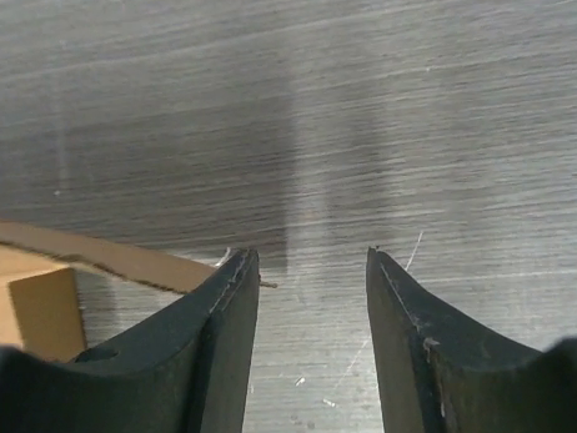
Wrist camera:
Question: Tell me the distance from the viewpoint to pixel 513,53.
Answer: 20.9 centimeters

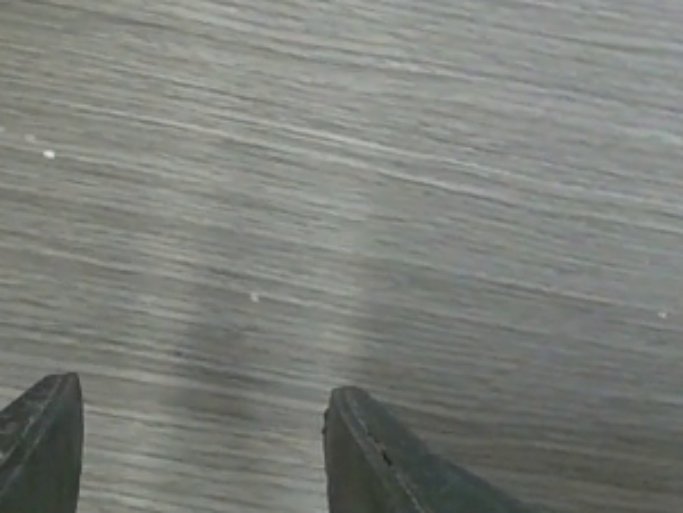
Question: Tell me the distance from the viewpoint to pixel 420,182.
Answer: 25.2 centimeters

